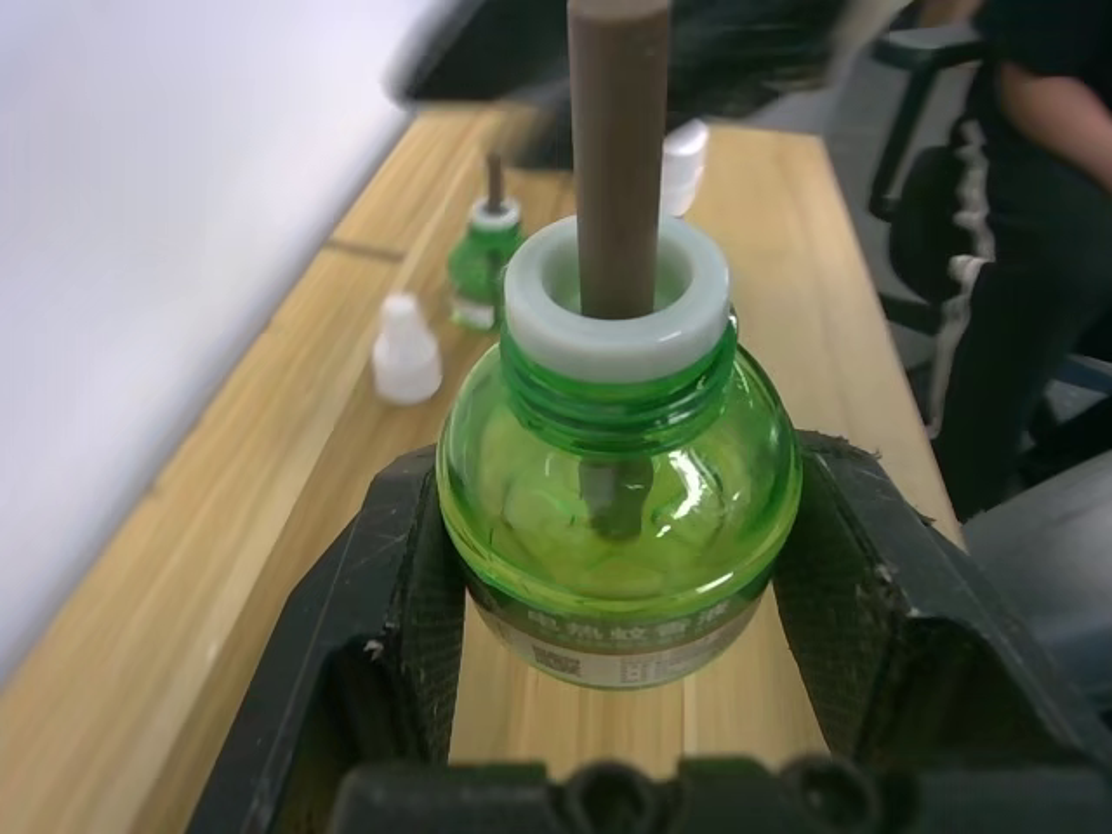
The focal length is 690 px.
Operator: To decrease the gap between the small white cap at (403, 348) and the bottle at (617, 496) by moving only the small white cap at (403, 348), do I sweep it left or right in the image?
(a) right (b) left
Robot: (a) right
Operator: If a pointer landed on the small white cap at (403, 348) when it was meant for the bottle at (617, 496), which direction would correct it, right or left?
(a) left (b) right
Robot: (b) right
